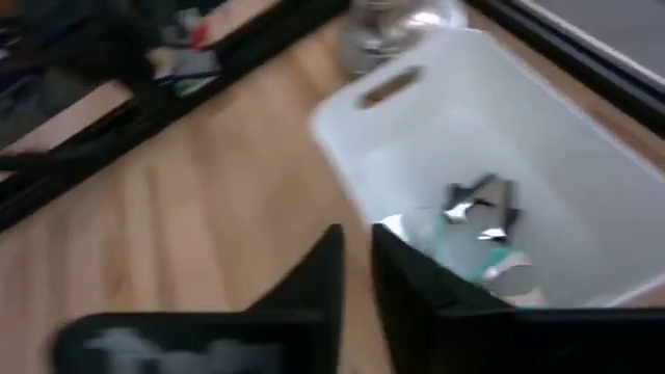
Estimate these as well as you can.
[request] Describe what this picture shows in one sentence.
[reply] A blurry view past a black gripper shows a white bin with a handle slot on a wooden surface, holding a few small items with shiny metallic, black and teal parts, with black rails nearby.
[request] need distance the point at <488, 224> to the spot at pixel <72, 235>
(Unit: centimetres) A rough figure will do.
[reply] 46 cm
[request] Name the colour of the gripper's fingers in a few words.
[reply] Black.
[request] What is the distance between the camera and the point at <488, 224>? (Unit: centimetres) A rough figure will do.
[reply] 25 cm
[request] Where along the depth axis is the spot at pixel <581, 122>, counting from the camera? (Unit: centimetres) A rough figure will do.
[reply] 19 cm
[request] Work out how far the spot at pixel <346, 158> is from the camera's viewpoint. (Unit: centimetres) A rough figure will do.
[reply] 30 cm
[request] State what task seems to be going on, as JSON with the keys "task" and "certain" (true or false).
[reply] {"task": "picking small items out of a bin or placing them into it", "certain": false}
